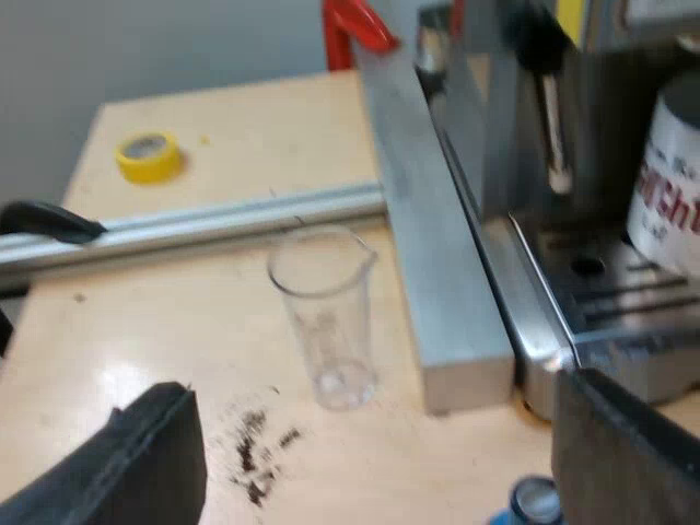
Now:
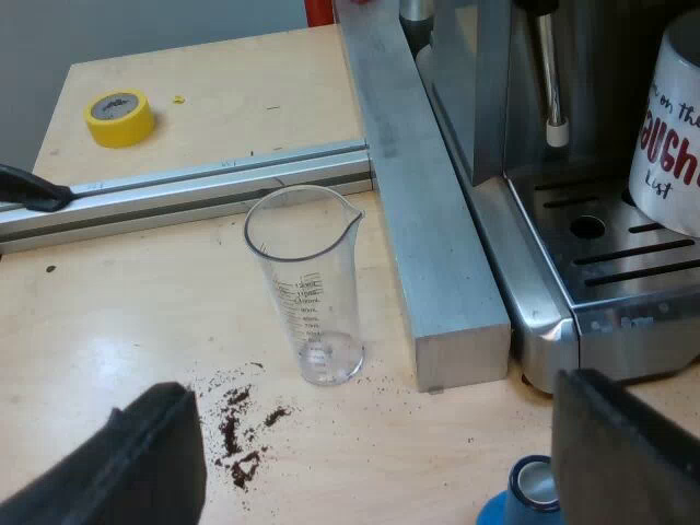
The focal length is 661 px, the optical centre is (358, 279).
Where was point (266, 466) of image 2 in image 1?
[280, 484]
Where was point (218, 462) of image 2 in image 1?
[234, 479]
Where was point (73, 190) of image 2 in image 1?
[105, 225]
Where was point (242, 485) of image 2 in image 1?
[257, 501]
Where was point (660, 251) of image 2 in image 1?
[655, 288]
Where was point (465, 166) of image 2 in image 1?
[474, 208]
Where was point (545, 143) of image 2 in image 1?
[549, 188]
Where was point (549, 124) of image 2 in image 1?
[552, 171]
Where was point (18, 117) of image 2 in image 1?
[49, 154]
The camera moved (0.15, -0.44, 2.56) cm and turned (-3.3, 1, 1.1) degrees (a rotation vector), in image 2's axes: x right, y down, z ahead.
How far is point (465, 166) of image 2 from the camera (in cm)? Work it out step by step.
Same point in image 1: (474, 208)
Lens distortion: small
Without the rotation = (474, 208) rotated by (3.3, -1, -1.1) degrees = (461, 167)
Disparity in x = 461 − 465 = -4 px, too small to triangulate
Estimated depth ≈ 42.8 cm
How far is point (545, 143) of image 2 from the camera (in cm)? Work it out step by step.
Same point in image 1: (549, 188)
Lens distortion: small
Without the rotation = (549, 188) rotated by (3.3, -1, -1.1) degrees = (536, 146)
Disparity in x = 536 − 545 = -9 px, too small to triangulate
Estimated depth ≈ 40.4 cm
